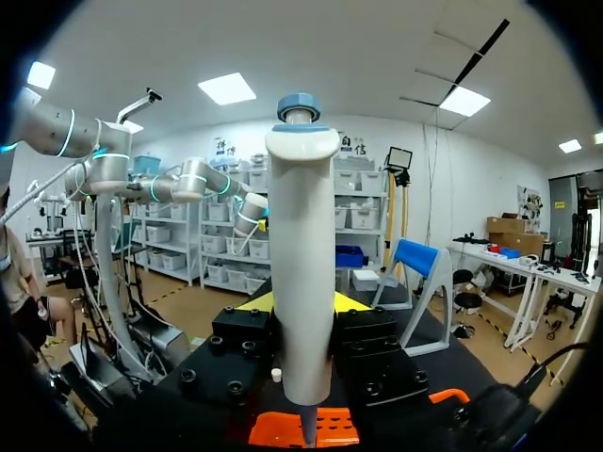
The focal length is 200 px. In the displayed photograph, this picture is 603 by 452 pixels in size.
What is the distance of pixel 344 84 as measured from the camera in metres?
1.921

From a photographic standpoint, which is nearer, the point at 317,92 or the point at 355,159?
the point at 317,92

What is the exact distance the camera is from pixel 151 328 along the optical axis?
0.809 meters

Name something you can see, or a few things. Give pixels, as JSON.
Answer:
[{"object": "pipette", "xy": [302, 282]}, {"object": "bin", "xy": [283, 427]}]

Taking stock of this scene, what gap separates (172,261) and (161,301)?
92.8 centimetres

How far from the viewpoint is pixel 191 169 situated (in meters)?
0.687

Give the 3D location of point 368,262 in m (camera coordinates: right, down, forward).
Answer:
(0.736, 0.497, 2.197)

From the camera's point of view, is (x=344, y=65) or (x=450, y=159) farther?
(x=450, y=159)

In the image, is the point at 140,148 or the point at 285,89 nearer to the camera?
the point at 285,89

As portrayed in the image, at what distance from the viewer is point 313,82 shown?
1932 millimetres

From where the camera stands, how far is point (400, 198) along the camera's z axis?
253.0 cm

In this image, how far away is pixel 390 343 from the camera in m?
0.068

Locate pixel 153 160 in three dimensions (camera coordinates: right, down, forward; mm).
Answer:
(-2766, -1071, 2712)

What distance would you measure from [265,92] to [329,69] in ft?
2.998

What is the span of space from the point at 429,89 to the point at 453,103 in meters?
0.448

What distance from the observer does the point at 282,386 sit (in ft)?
0.936

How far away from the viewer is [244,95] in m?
2.134

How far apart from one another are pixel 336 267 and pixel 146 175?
1905 millimetres
